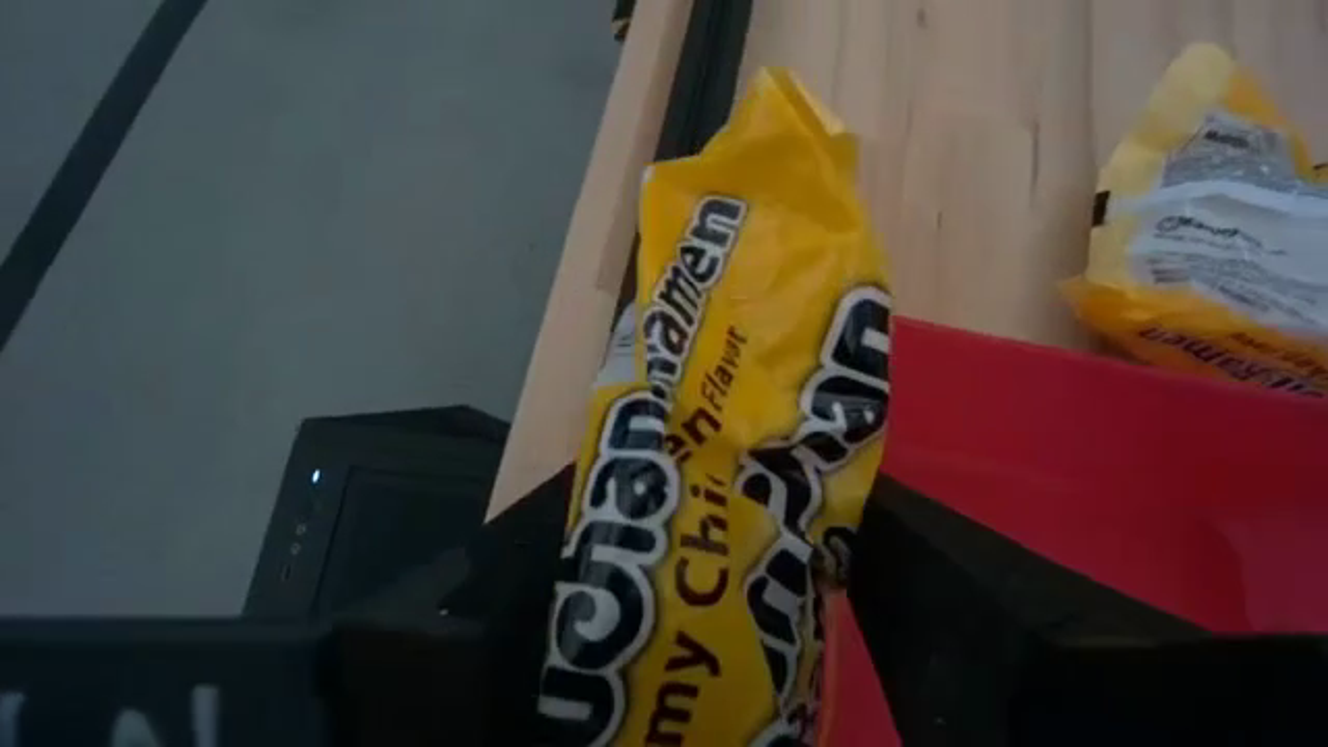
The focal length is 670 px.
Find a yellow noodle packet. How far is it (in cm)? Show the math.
Pixel: (725, 436)
Opposite edges: (593, 390), (883, 450)
Size in the image = √((883 − 593)² + (450 − 390)²) = 296 px
True size ≈ 3.5 cm
Distance = focal length × true size / size in the image = 670 × 3.5 / 296 = 7.9 cm
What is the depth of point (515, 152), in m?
1.16
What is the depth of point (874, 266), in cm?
8.4
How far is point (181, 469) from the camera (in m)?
0.96
